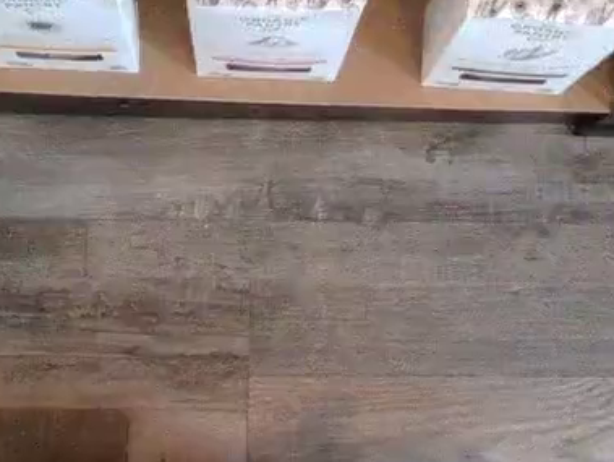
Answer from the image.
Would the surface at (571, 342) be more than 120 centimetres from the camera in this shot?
Nope
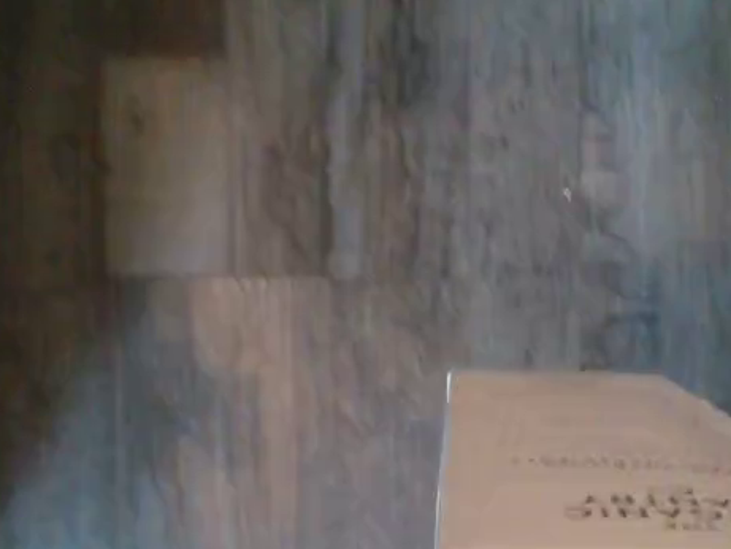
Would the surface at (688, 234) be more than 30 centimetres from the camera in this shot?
Yep
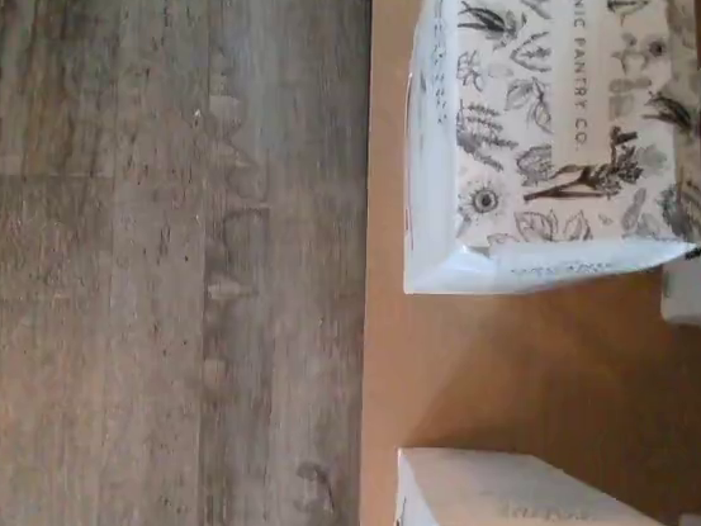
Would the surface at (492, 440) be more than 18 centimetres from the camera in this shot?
Yep
